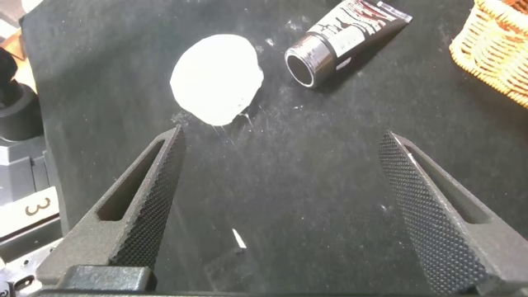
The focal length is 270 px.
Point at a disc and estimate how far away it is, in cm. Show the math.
Position in the image: (216, 77)
Opposite edges: (193, 114), (243, 37)
Span in the image = √((243 − 193)² + (114 − 37)²) = 92 px
Real span ≈ 10.6 cm
Depth = focal length × real span ÷ span in the image = 270 × 10.6 ÷ 92 = 31.1 cm
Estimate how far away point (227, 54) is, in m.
0.31
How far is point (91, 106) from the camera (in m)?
0.40
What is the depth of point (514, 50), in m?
0.20
